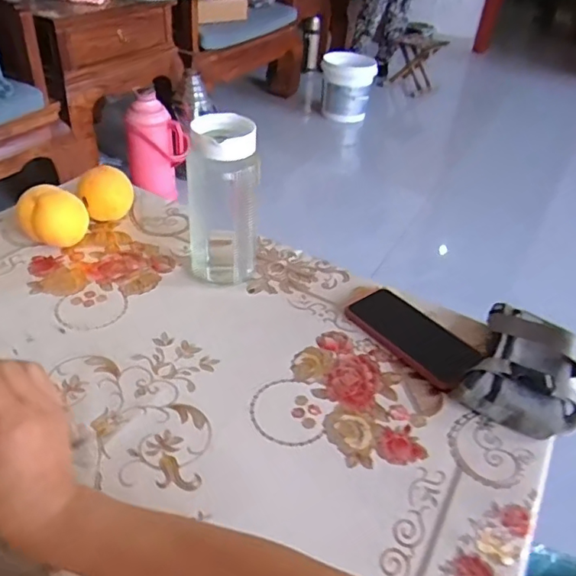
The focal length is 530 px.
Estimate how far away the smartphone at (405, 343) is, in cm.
64.9
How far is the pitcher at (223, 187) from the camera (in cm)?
67.2
